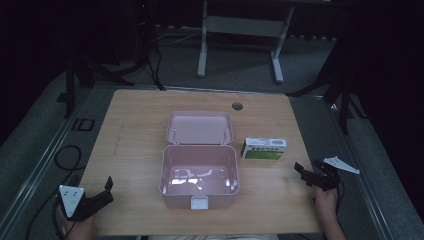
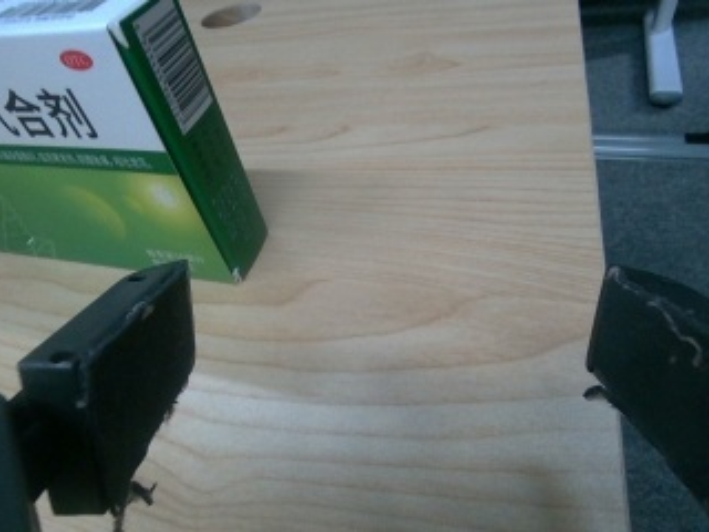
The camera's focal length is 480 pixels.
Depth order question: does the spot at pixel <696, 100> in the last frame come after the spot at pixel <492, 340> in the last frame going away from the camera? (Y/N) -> Y
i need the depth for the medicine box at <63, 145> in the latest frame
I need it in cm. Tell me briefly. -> Estimated at 14.1 cm.
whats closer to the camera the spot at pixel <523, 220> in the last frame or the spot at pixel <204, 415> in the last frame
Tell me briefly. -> Pretty sure it's the spot at pixel <204, 415> in the last frame.
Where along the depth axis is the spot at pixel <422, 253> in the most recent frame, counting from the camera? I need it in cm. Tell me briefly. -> About 16.7 cm from the camera.
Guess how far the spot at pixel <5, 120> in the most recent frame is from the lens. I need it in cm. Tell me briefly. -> I'd say 13.9 cm.
